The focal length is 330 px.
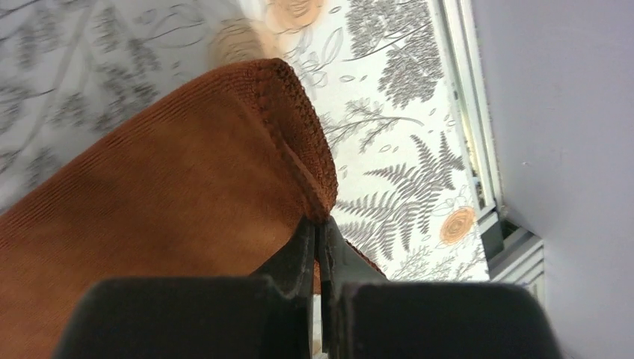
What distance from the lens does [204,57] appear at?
15.5 centimetres

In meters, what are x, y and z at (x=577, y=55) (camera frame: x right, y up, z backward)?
(0.166, 0.082, -0.207)

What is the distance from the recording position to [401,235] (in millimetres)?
274

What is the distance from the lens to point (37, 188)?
146 mm

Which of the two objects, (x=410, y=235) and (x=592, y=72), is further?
(x=410, y=235)

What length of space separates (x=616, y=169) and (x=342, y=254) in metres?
0.26

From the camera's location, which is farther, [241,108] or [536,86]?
[536,86]

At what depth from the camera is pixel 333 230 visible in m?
0.12

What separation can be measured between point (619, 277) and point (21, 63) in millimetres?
463

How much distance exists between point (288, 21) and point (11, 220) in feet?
0.53

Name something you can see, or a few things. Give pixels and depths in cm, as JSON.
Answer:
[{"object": "towel", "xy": [187, 194], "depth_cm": 16.0}]

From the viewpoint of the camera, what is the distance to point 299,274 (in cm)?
8.1

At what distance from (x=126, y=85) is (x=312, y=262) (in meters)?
0.12

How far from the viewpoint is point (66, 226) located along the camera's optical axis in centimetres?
15.4

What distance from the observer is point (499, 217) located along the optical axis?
365 mm

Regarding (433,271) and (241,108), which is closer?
(241,108)

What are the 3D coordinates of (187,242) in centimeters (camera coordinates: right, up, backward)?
(-7.1, -3.1, -17.2)

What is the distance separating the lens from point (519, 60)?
0.24 m
